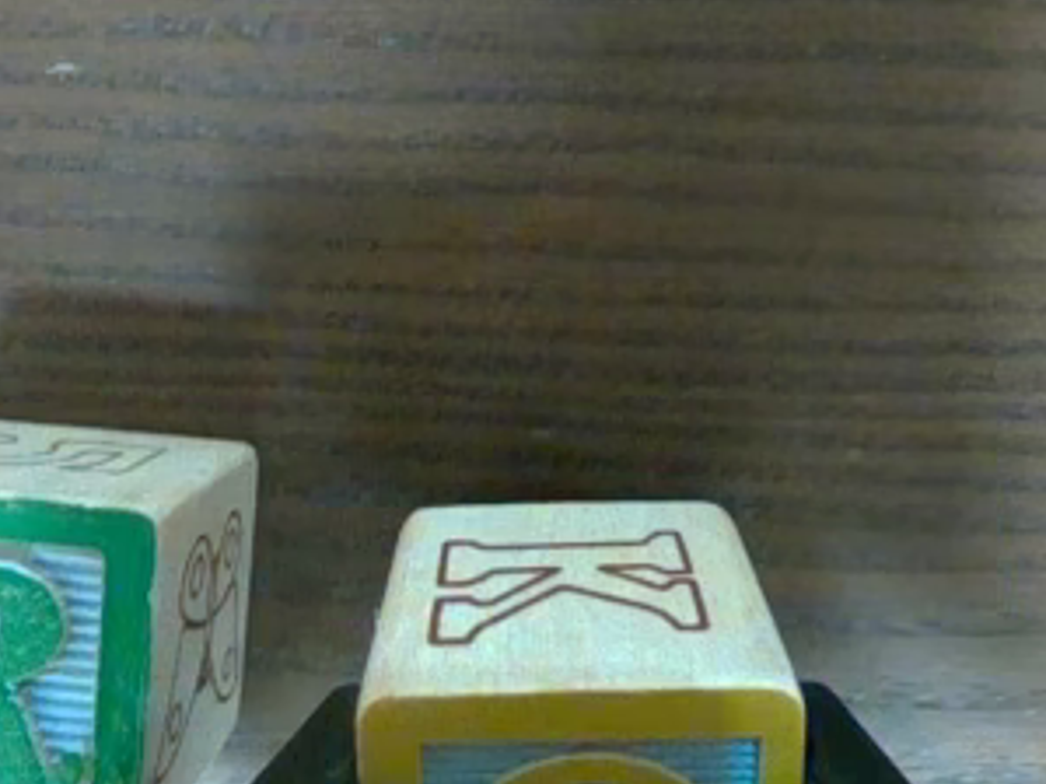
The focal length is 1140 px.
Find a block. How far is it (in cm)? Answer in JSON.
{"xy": [585, 705], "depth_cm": 7.4}
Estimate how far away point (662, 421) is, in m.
0.11
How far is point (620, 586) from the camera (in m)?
0.09
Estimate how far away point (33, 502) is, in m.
0.08
